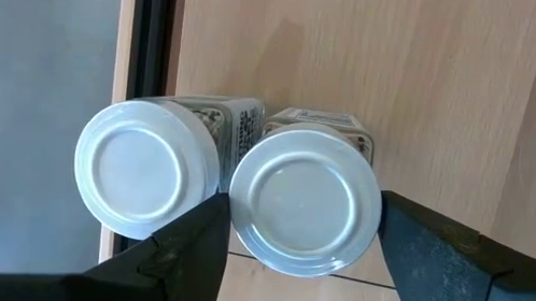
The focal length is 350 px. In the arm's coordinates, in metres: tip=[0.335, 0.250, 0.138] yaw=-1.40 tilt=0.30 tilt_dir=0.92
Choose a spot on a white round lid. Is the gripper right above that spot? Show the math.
White round lid: pixel (306, 192)
Where the gripper would land: (305, 206)
Offset right in the image ~ 0.001 m
Offset up in the image ~ 0.005 m
Image right, in the arm's axes = (cos(yaw), sin(yaw)) = (cos(-1.40), sin(-1.40)) = (0.170, -0.985)
Image up, in the arm's axes = (-sin(yaw), cos(yaw)) = (0.985, 0.170)
Move = offset right * image right + offset up * image up = 0.001 * (0.170, -0.985) + 0.005 * (0.985, 0.170) = (0.005, 0.000) m
Goal = tip + move = (0.335, 0.250) + (0.005, 0.000) = (0.340, 0.250) m
Distance to move = sqrt(0.005**2 + 0.000**2) = 0.005 m
Lined up (within 0.02 m)? 0.005 < 0.02, so yes
